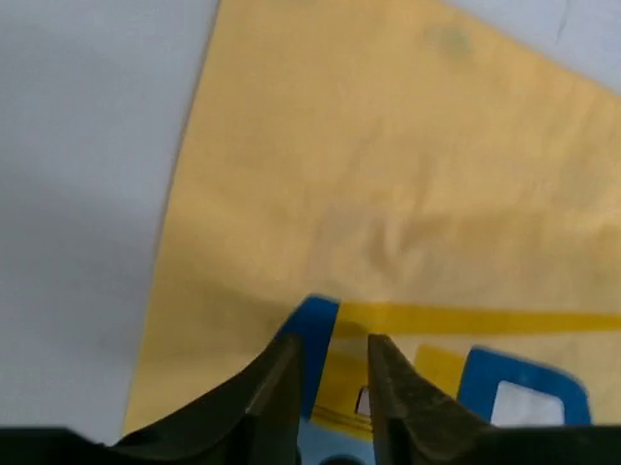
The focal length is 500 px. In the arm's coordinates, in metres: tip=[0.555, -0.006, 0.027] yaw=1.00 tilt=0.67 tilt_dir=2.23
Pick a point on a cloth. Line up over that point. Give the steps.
Cloth: pixel (387, 152)
Going straight down, the gripper lands at: (324, 329)
Gap right in the image ≈ 0.021 m
Gap up in the image ≈ 0.054 m
Image right, in the arm's axes = (cos(yaw), sin(yaw)) = (cos(1.00), sin(1.00)) = (0.540, 0.841)
Image up, in the arm's axes = (-sin(yaw), cos(yaw)) = (-0.841, 0.540)
Move = gap right × image right + gap up × image up = 0.021 × (0.540, 0.841) + 0.054 × (-0.841, 0.540) = (-0.034, 0.047) m
New position = tip + move = (0.555, -0.006) + (-0.034, 0.047) = (0.521, 0.041) m
Distance to move = √((-0.034)² + 0.047²) = 0.058 m
Lined up before moving (within 0.02 m)? 0.058 ≥ 0.02, so no
